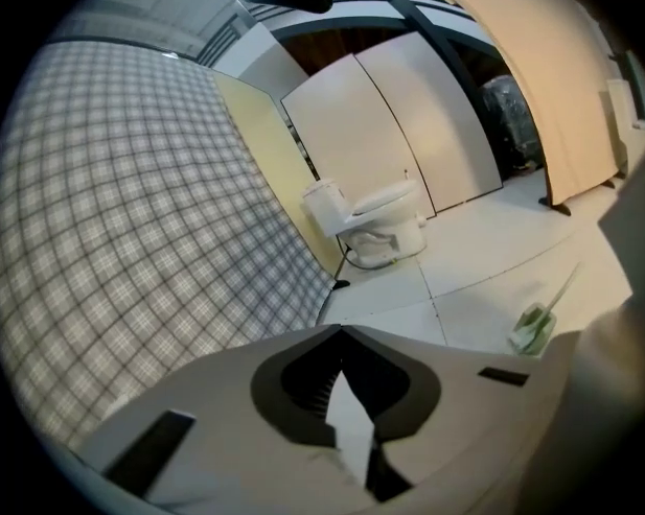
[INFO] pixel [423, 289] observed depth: 25.4 in.
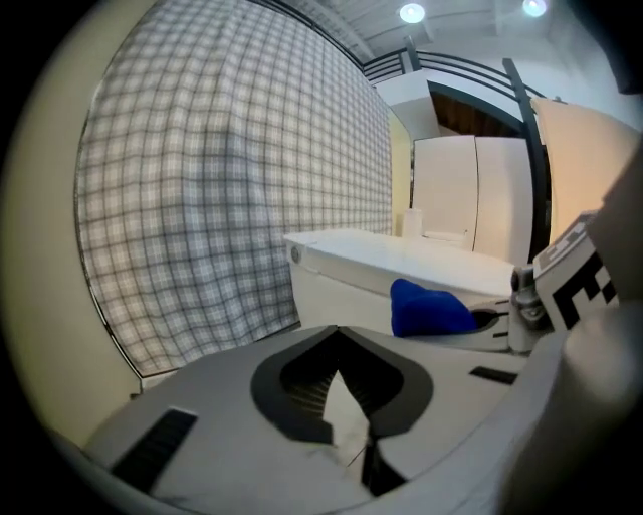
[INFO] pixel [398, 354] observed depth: 2.4 in.
